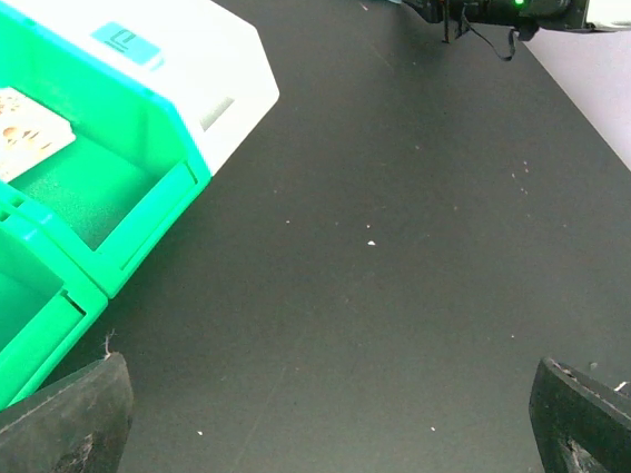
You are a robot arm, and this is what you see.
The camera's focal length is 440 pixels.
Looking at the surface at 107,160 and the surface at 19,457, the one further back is the surface at 107,160.
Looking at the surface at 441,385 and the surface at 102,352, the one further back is the surface at 441,385.
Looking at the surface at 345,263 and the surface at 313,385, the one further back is the surface at 345,263.
